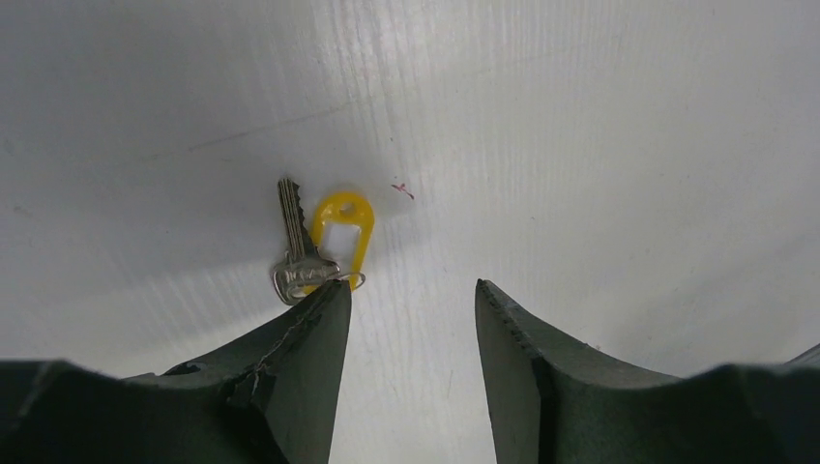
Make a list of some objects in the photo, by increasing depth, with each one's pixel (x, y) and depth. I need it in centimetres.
1. yellow plastic key tag: [343, 223], 16.1 cm
2. silver metal key: [302, 269], 16.3 cm

